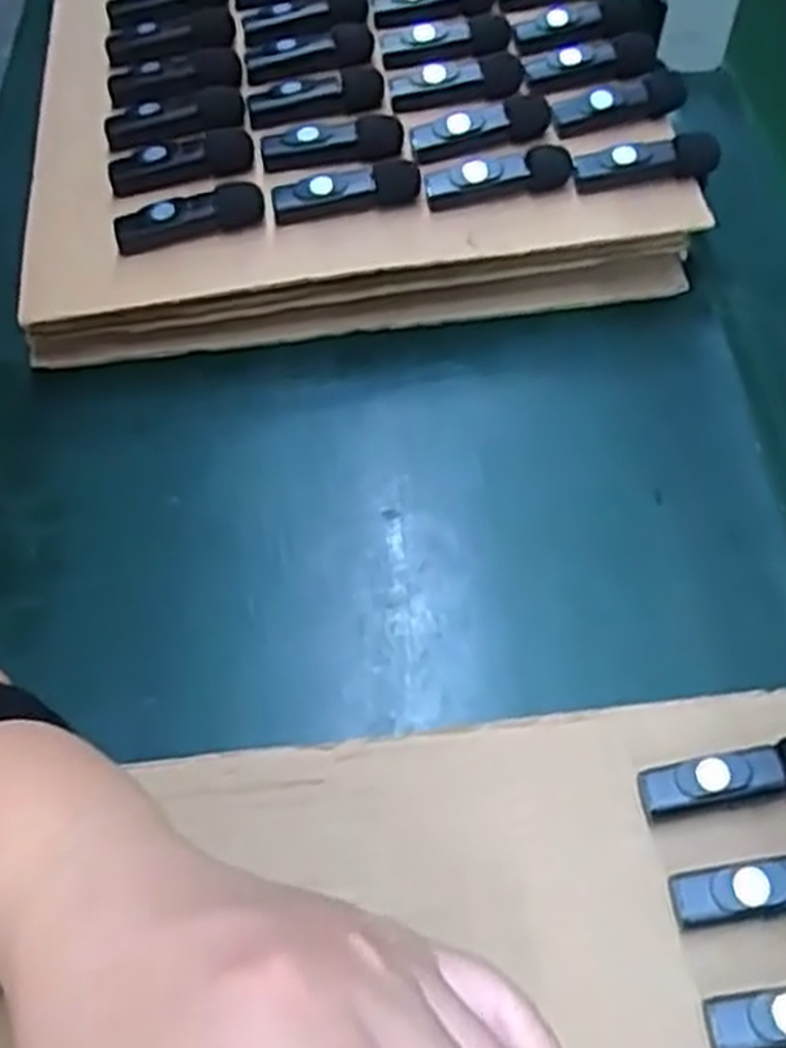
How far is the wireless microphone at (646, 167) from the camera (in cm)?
45.8
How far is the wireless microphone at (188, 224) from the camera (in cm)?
45.3
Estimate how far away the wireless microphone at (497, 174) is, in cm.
45.5
